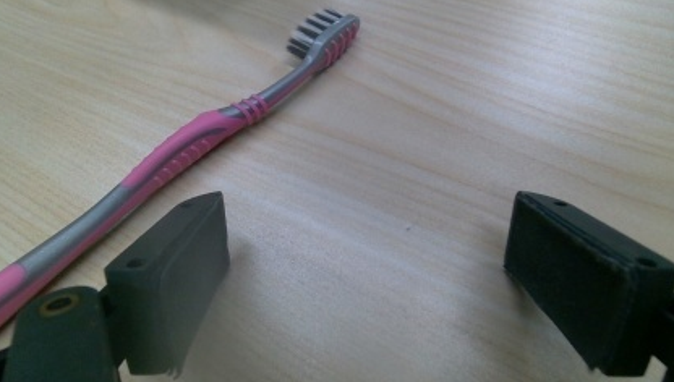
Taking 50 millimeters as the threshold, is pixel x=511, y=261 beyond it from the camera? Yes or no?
yes

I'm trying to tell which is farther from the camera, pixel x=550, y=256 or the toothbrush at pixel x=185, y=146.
Farther: the toothbrush at pixel x=185, y=146

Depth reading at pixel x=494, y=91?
Roughly 136 millimeters.

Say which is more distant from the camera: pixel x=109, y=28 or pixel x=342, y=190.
Pixel x=109, y=28 is further away.

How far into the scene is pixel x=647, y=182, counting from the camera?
Somewhere near 116 millimeters.

